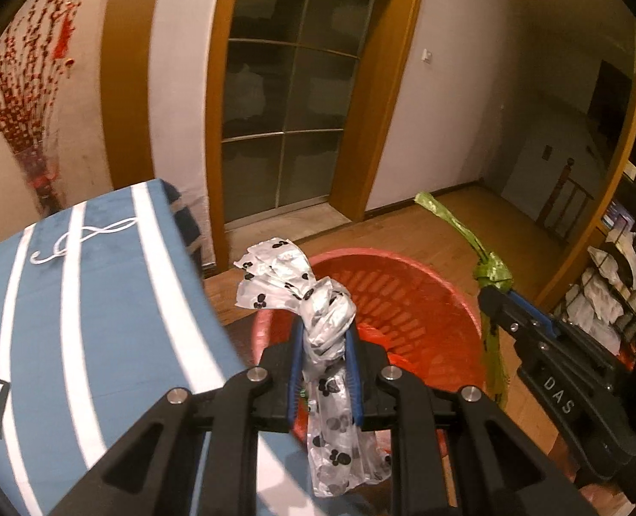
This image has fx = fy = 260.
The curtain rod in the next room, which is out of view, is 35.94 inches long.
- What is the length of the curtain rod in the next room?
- 35.94 inches
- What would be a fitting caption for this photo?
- A gripper holds a knotted white plastic bag with dark spots above a red basket.
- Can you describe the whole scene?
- In an indoor room with a wooden floor, a black gripper holds a knotted, dark-spotted white plastic bag in front of a red basket. A blue cloth with white stripes covers a surface on the left, and a second black gripper on the right holds something green and twisted. Behind them are a wood-framed door with glass panes and a pale wall.
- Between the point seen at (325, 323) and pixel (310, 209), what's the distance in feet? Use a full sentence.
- The segment joining the point seen at (325, 323) and pixel (310, 209) has a length of 5.7 ft.
